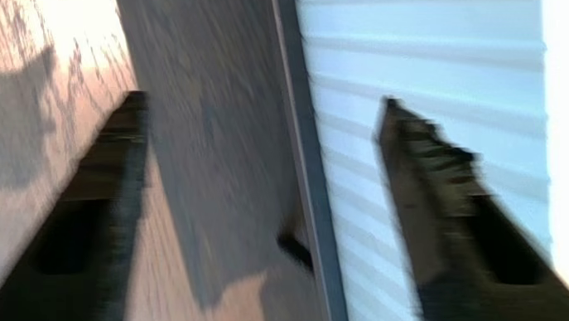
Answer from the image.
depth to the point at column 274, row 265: 63.7 centimeters
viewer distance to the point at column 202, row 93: 54.6 centimeters
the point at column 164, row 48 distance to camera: 51.8 centimeters
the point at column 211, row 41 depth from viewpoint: 53.7 centimeters
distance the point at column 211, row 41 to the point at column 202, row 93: 5.4 centimeters
